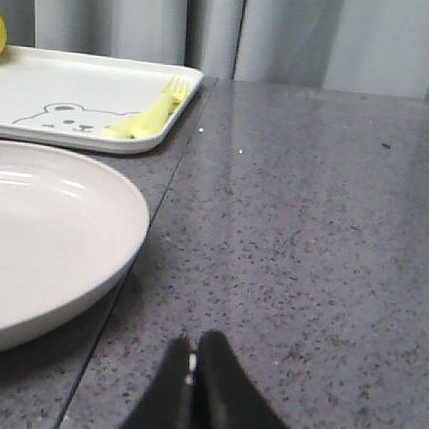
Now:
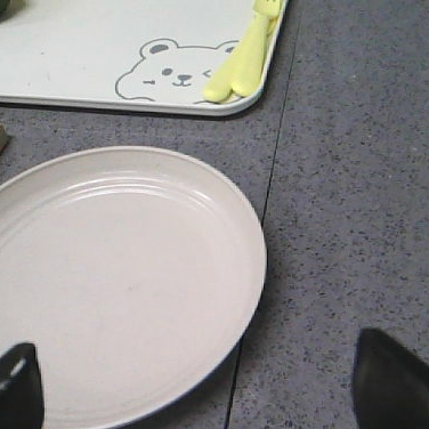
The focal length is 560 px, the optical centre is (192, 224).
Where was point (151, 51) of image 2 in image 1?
[55, 109]
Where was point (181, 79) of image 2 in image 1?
[82, 127]
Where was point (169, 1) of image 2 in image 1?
[81, 84]
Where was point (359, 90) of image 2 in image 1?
[254, 154]
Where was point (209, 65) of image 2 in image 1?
[112, 122]
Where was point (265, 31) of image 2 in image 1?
[169, 107]
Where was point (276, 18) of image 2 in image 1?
[180, 103]
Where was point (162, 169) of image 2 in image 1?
[46, 170]
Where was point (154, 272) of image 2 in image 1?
[16, 252]
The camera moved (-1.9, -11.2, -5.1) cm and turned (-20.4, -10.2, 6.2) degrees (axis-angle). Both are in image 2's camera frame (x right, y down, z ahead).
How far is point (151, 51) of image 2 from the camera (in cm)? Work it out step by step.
In image 1: (55, 109)
Lens distortion: small
Without the rotation = (55, 109) rotated by (20.4, 10.2, -6.2) degrees = (121, -105)
Disparity in y = -105 − 51 = -156 px
Pixels from centre = -105 − 224 = -329 px
Depth = (focal length × move down − pixels from centre × move ahead) / disparity = (560 × (-11.2) − (-329) × (-5.1)) / (-156) = (-6272 − 1677.9) / (-156) = -7949.9 / (-156) = 51.0 cm
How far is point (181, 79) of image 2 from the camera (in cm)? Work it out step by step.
In image 1: (82, 127)
Lens distortion: small
Without the rotation = (82, 127) rotated by (20.4, 10.2, -6.2) degrees = (154, -88)
Disparity in y = -88 − 79 = -167 px
Pixels from centre = -88 − 224 = -312 px
Depth = (focal length × move down − pixels from centre × move ahead) / disparity = (560 × (-11.2) − (-312) × (-5.1)) / (-167) = (-6272 − 1591.2) / (-167) = -7863.2 / (-167) = 47.1 cm
